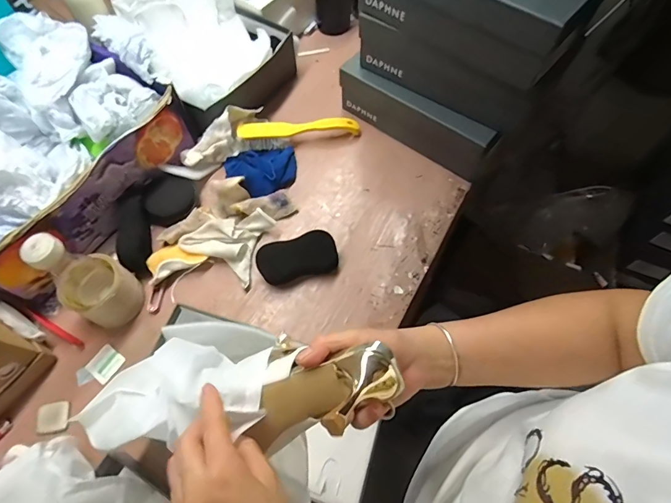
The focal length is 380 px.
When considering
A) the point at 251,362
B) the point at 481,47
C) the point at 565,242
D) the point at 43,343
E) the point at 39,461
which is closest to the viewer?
the point at 251,362

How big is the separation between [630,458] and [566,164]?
107.1 cm

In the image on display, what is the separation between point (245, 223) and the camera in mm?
637

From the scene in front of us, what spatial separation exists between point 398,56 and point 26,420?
30.64 inches

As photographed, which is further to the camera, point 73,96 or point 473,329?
point 73,96

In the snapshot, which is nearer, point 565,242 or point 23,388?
point 23,388

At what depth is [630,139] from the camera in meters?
1.023

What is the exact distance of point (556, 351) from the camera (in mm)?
352

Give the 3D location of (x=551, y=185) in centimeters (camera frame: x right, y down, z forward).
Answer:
(62.6, -19.1, 113.8)

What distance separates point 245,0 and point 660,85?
0.930 meters

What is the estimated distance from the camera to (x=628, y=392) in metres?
0.252

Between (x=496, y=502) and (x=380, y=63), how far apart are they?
0.623 metres

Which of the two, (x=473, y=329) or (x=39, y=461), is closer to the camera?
(x=473, y=329)

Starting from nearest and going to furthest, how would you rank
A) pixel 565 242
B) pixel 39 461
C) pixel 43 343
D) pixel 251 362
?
pixel 251 362, pixel 39 461, pixel 43 343, pixel 565 242

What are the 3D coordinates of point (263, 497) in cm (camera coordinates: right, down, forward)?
(-5.1, 17.4, 27.0)

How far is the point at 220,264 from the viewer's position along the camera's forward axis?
0.628m

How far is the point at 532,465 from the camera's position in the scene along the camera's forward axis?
0.885 feet

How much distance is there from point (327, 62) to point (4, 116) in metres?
0.586

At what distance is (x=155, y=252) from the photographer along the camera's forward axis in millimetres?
616

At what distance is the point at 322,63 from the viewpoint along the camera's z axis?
0.820 metres

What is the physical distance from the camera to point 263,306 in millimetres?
595

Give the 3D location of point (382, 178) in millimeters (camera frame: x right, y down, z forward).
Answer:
(84, -132, 703)

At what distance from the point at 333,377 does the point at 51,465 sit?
0.352 metres
